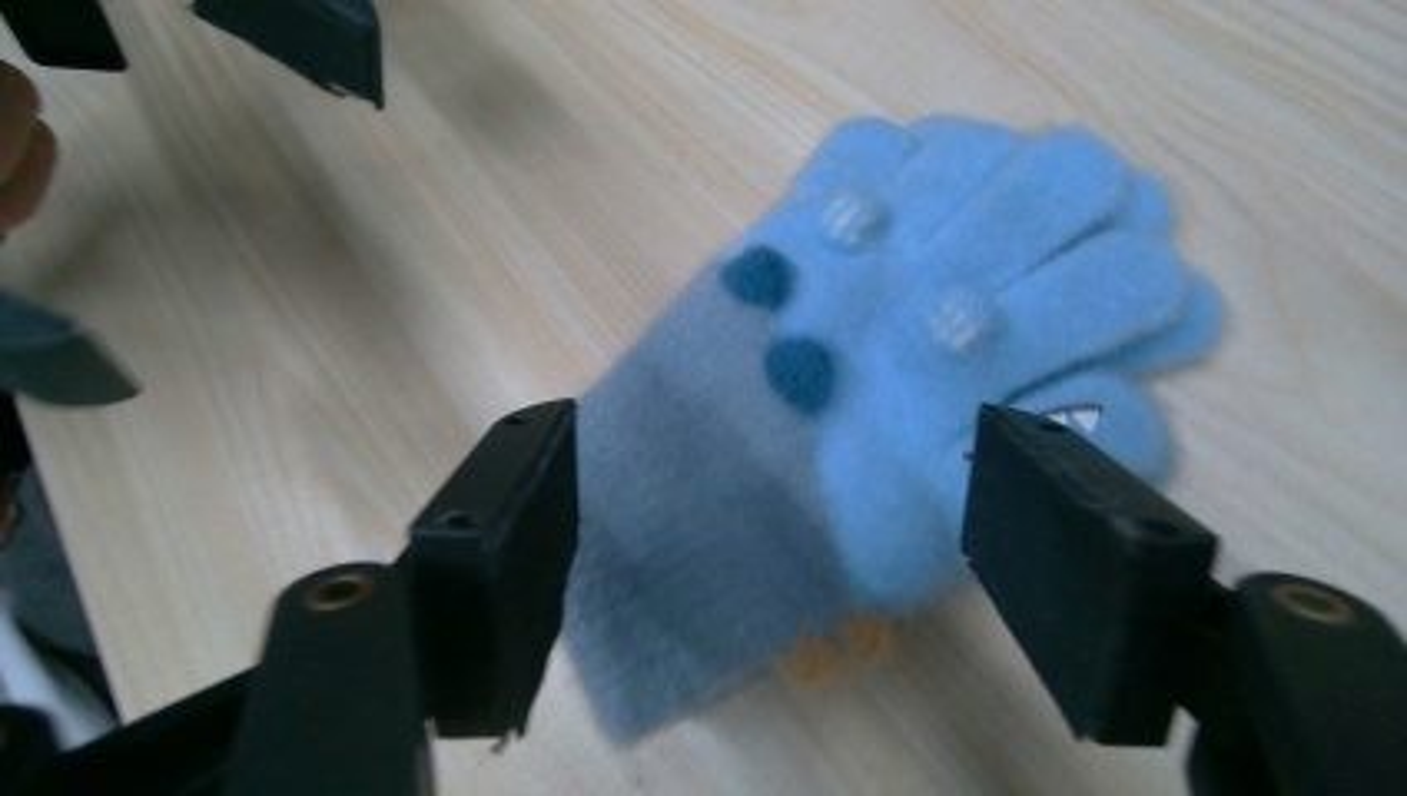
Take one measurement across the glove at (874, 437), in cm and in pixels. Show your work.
Real span ≈ 7.7 cm
Edge pixels: (766, 218), (946, 584)
Span in the image = √((946 − 766)² + (584 − 218)²) = 408 px
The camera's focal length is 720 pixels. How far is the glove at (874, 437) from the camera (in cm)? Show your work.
Depth = focal length × real span ÷ span in the image = 720 × 7.7 ÷ 408 = 13.6 cm
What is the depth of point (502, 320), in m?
0.18
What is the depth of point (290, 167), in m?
0.22
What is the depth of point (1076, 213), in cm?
14.2
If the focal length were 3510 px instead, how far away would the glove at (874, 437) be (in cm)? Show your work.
Depth = focal length × real span ÷ span in the image = 3510 × 7.7 ÷ 408 = 66.2 cm
